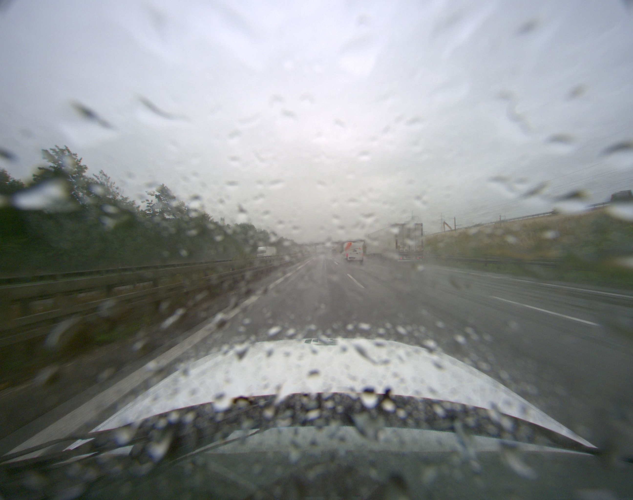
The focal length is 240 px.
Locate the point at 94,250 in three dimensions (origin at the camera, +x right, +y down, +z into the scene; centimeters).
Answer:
(-2597, 18, 2720)

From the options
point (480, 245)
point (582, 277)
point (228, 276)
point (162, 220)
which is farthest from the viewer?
point (162, 220)

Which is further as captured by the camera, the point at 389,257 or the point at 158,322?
the point at 389,257

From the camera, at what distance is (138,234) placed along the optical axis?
36519mm

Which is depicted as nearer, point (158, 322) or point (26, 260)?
point (158, 322)

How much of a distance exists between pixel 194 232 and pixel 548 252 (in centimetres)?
6006

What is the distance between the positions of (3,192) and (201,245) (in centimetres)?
3379

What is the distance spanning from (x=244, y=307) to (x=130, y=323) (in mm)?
2476

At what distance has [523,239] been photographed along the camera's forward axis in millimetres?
20964

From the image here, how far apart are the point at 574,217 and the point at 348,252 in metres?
19.0

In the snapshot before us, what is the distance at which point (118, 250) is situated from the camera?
34027mm

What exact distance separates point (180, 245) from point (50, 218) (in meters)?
19.7

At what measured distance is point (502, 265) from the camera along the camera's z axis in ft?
54.8

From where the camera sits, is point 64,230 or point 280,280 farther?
point 64,230

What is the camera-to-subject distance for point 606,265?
10.5 m

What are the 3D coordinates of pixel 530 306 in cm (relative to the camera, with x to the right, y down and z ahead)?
(534, 145, 603)

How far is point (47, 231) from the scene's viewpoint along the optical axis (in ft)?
82.4

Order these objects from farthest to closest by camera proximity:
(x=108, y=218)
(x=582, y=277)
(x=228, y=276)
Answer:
(x=108, y=218), (x=582, y=277), (x=228, y=276)

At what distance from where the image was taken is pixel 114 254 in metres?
32.9

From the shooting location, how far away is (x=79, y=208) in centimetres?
3205

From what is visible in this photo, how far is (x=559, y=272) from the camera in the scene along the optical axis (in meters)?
12.2

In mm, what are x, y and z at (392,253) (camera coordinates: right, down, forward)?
(7181, 446, 23929)

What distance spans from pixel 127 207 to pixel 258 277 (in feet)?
122
